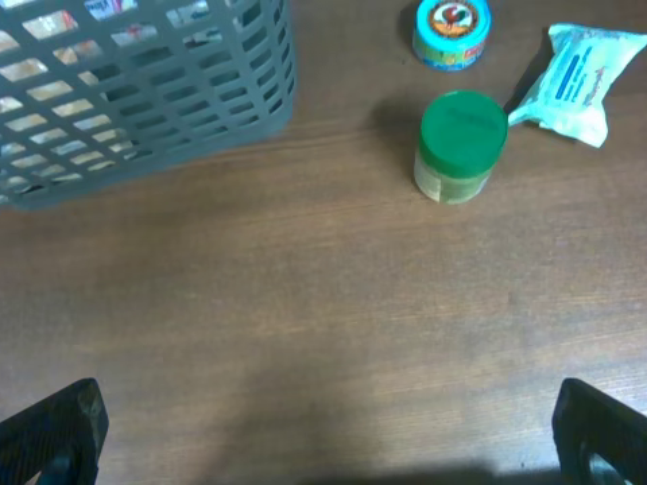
> What's the minimum gripper opening that fits around the green-lidded jar?
(A) 6.1 centimetres
(B) 3.5 centimetres
(C) 10.6 centimetres
(D) 18.4 centimetres
(A)
> How far is the green-lidded jar near [463, 132] located from the small round tin near [453, 20]?
(A) 29.8 centimetres
(B) 16.1 centimetres
(B)
> What is the true length of the green-lidded jar, not its size in pixels?
(A) 4.7 centimetres
(B) 9.6 centimetres
(B)
